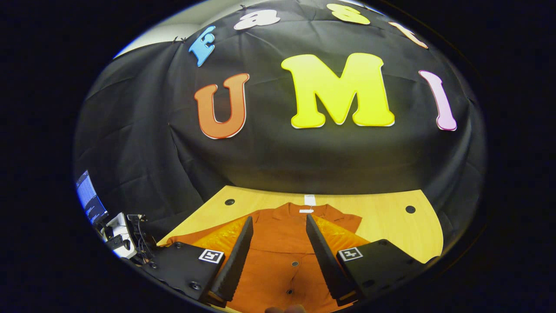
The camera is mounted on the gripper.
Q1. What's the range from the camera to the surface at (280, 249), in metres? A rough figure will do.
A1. approx. 0.33 m

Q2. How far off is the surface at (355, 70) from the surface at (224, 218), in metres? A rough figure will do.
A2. approx. 0.84 m

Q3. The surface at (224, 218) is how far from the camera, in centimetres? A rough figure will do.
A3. approx. 54 cm

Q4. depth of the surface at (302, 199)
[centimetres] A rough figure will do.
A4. approx. 62 cm

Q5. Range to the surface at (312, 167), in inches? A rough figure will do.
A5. approx. 21 in

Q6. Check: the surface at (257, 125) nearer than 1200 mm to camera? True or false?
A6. true

